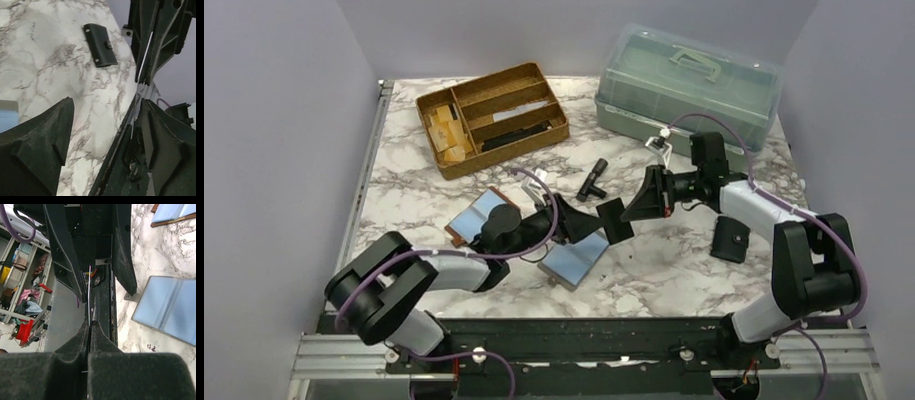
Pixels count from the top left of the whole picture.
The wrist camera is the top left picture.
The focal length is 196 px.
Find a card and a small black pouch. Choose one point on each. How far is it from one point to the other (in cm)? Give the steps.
Card: at (144, 56), depth ≈ 17.9 cm
Small black pouch: at (100, 45), depth ≈ 46.1 cm
Offset in the image plane ≈ 8.4 cm
Depth offset = 46.1 - 17.9 = 28.2 cm
Distance = √(offset in the image plane² + depth offset²) = √(8.4² + 28.2²) = 29.4 cm
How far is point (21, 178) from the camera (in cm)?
6.7
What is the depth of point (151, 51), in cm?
17.8
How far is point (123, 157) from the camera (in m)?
0.411
